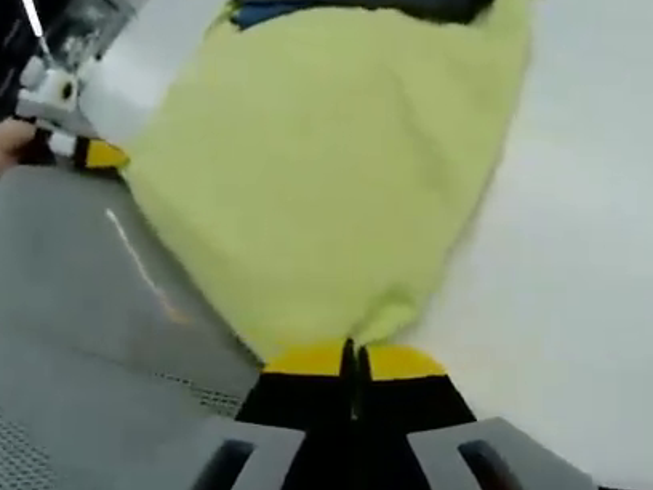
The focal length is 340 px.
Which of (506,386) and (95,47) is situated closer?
(506,386)

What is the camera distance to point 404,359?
102 millimetres

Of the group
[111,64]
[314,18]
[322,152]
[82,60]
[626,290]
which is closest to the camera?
[626,290]

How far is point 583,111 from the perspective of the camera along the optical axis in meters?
0.10

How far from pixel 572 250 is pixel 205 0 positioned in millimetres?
617

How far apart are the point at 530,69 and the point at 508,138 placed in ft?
0.12

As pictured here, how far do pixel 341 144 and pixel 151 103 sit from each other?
0.34 m

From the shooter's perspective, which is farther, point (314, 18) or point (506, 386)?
point (314, 18)

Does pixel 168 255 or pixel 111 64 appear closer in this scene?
pixel 168 255

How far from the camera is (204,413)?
0.533 ft

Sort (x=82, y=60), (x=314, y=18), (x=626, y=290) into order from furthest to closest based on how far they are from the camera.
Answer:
(x=82, y=60) → (x=314, y=18) → (x=626, y=290)

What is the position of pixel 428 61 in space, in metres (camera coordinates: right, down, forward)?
(0.049, -0.088, 0.141)

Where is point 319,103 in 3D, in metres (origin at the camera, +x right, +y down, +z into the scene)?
(-0.005, -0.078, 0.176)

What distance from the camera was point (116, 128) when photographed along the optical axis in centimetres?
44.5

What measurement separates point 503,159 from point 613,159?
4.4 cm

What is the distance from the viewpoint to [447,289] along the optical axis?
113 millimetres

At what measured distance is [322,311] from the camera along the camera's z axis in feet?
0.45

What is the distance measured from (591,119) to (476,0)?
92mm

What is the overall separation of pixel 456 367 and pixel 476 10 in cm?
16.9

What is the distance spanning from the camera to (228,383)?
0.535 ft

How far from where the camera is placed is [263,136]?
19.6cm

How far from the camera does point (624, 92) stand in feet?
0.28

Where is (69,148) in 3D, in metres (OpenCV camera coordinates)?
(-0.291, -0.092, 0.289)
